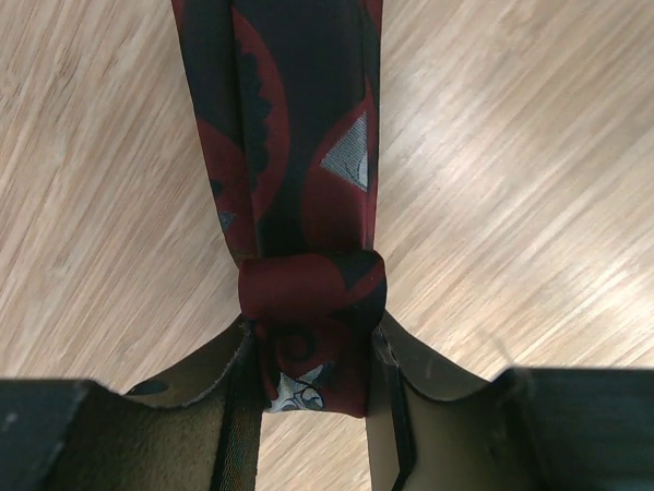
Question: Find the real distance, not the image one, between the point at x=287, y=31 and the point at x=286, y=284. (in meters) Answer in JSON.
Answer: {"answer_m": 0.062}

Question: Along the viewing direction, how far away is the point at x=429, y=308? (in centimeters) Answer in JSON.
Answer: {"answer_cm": 15.4}

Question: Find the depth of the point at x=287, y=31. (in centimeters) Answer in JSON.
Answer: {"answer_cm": 10.1}

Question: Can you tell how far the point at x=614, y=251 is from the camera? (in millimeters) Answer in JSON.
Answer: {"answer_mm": 144}

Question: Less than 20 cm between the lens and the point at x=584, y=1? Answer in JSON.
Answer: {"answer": true}

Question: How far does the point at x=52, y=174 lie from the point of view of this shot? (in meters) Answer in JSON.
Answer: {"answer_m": 0.128}

